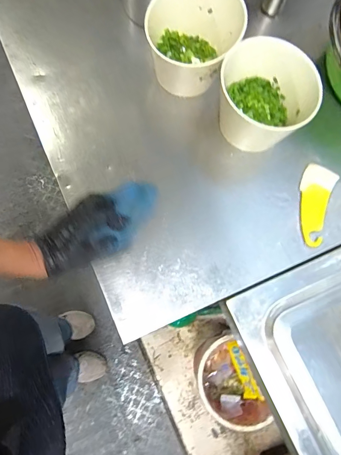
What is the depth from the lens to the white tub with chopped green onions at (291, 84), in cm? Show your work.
Opposite edges: (261, 35), (261, 152)
True span across the view ≈ 17.7 cm
Span in pixels = 152 - 35 = 117 px
Focal length ≈ 340 px
Distance from the camera = focal length · true span / span in pixels = 340 · 17.7 / 117 = 51.4 cm
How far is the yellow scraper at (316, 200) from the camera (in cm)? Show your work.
Opposite edges: (325, 167), (305, 245)
True span across the view ≈ 12.5 cm
Span in pixels = √((325 - 305)² + (245 - 167)²) = 81 px
Distance from the camera = focal length · true span / span in pixels = 340 · 12.5 / 81 = 52.5 cm
